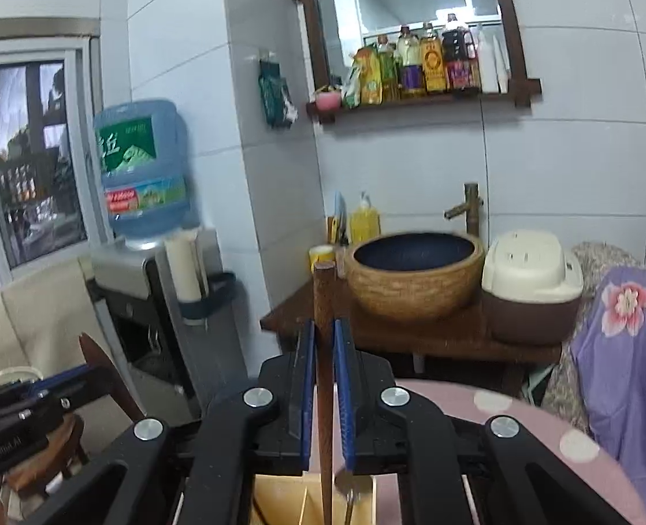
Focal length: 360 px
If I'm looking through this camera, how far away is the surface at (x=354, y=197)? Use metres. 1.25 m
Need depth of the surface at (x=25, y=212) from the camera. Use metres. 0.83 m
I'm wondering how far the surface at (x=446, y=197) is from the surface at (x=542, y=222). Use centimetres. 33 cm
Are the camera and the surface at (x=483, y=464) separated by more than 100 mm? no
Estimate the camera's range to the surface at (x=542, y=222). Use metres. 0.98 m
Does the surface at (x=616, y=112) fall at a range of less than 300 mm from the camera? no
